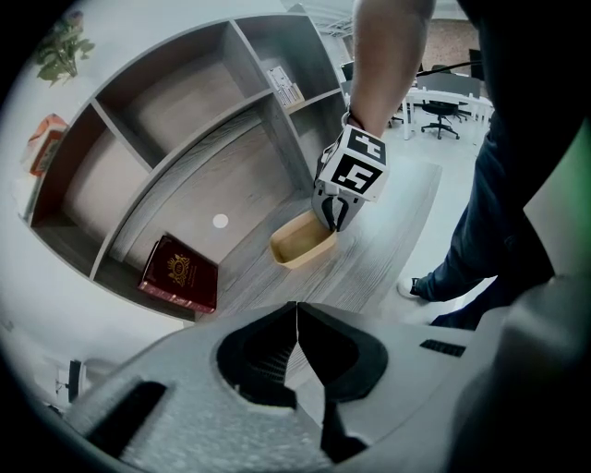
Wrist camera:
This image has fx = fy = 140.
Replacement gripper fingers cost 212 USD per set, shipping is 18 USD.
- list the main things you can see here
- shelf unit, book, tan container, grippers, plant, person, office chair, desks
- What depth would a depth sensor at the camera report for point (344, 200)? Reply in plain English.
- Estimated at 24.1 centimeters.
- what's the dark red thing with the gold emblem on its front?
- a thick book
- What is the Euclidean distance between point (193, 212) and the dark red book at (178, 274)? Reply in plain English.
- I get 18.3 centimeters.
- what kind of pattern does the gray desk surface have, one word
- woodgrain
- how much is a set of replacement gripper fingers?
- A set of replacement gripper fingers costs 212 USD.
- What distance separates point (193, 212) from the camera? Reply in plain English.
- Approximately 35.4 centimeters.
